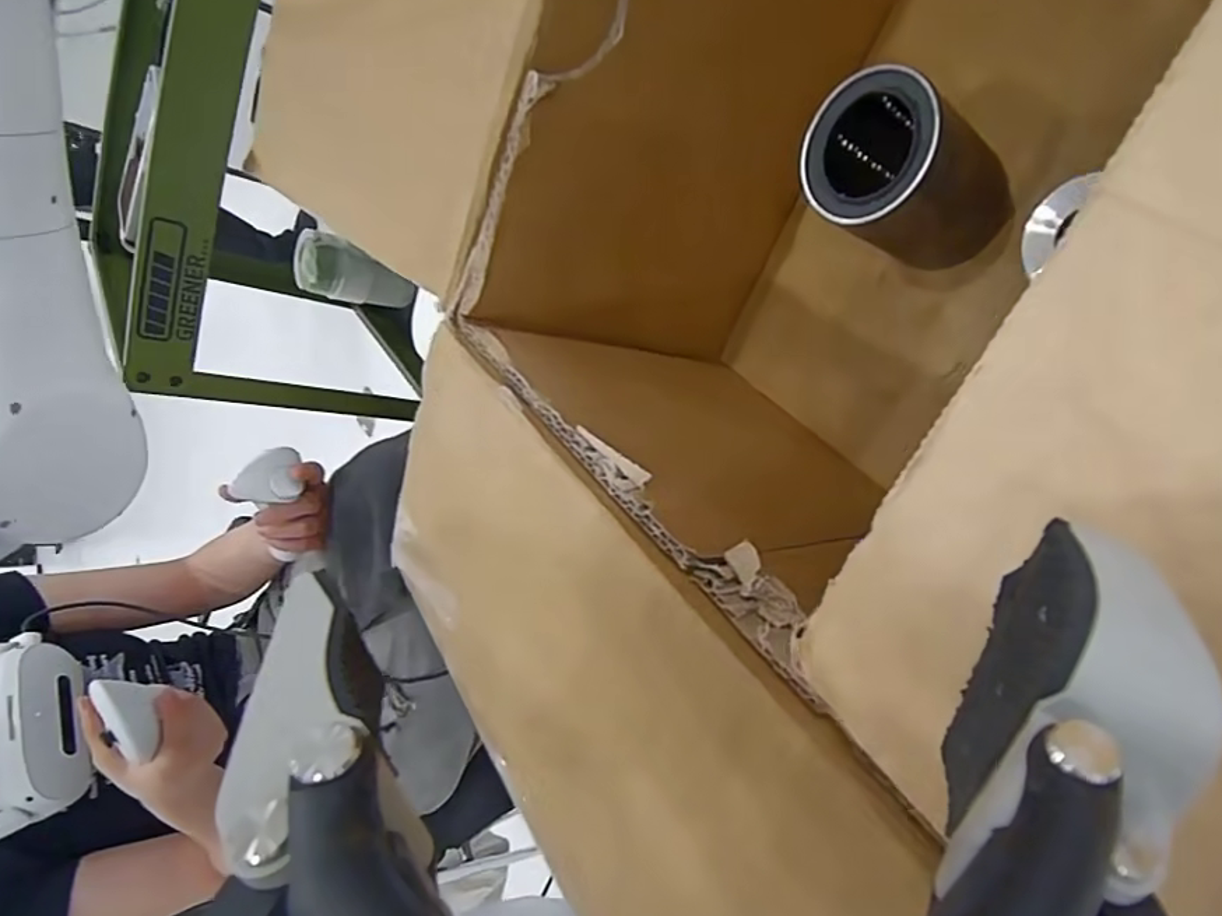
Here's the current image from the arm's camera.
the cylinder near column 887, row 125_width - 5.0 cm.
